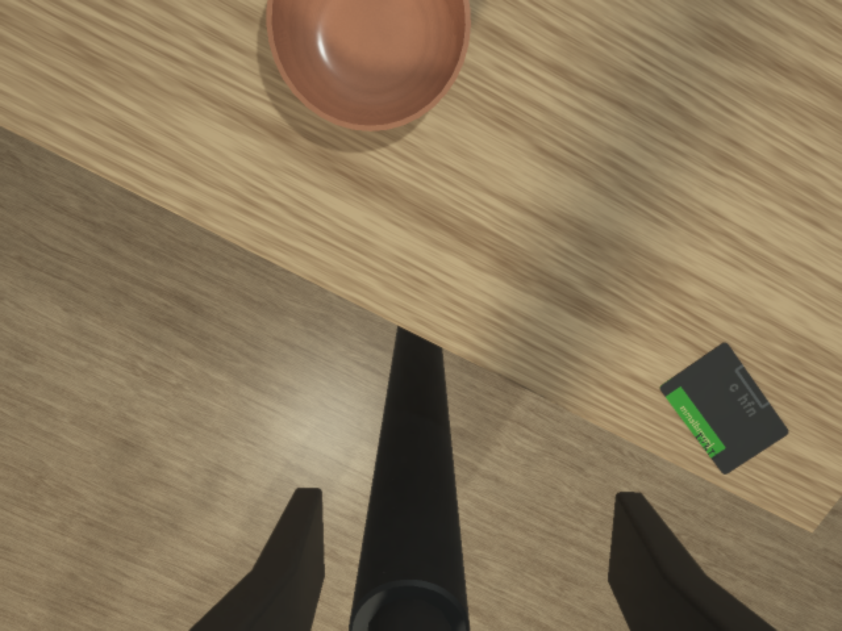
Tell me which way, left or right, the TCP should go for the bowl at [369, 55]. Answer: Left.
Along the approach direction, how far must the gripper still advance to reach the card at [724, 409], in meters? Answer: 0.271 m.
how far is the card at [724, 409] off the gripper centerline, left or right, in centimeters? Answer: Right: 19.7 cm.
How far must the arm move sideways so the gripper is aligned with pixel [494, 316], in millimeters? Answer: Right: 36 mm.
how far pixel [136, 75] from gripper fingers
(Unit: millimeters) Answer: 353 mm.
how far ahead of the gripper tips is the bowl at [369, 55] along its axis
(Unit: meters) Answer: 0.263 m.
